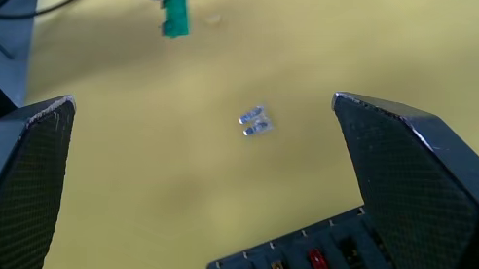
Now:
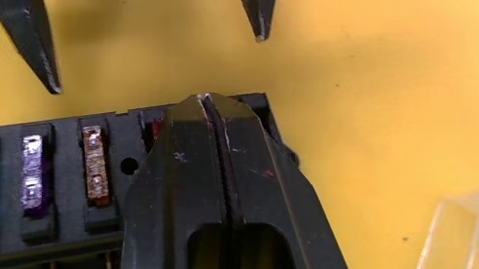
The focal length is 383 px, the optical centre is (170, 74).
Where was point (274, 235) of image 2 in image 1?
on the gripper
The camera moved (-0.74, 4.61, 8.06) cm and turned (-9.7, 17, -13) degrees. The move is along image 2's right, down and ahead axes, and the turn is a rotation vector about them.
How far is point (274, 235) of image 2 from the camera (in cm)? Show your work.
Match in image 1: it moves with the camera, so can't triangulate
Depth by eye ≈ 5.7 cm
